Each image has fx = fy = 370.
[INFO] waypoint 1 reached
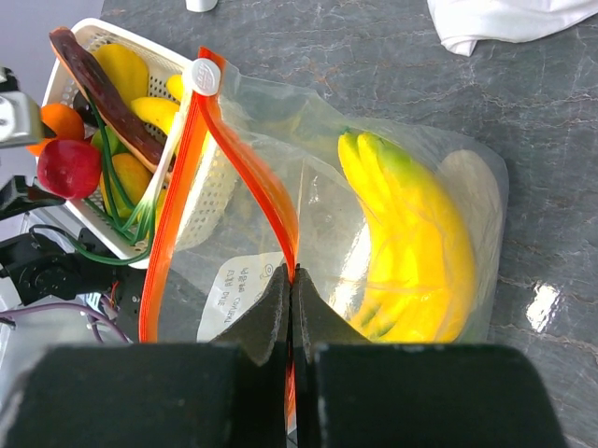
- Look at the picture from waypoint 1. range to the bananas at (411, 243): 9.4 inches
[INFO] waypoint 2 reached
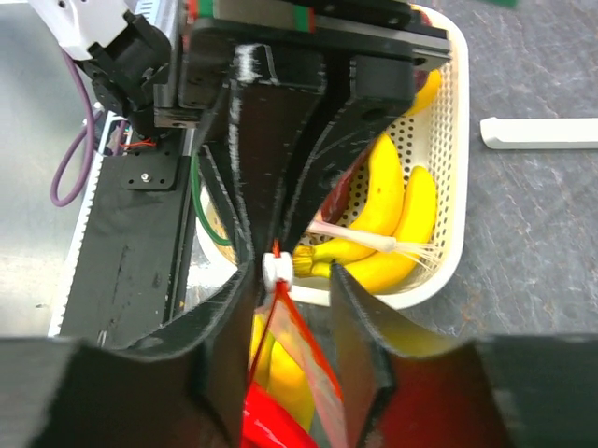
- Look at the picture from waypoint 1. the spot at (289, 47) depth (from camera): 16.7 inches
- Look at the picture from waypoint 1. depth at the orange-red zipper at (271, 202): 5.8 inches
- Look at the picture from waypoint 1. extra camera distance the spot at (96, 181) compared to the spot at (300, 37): 2.8 inches
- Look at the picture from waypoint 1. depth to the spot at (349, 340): 3.1 inches
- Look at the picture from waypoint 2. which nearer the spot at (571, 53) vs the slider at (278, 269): The slider at (278, 269)
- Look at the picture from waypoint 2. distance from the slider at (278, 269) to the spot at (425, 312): 11.1 inches
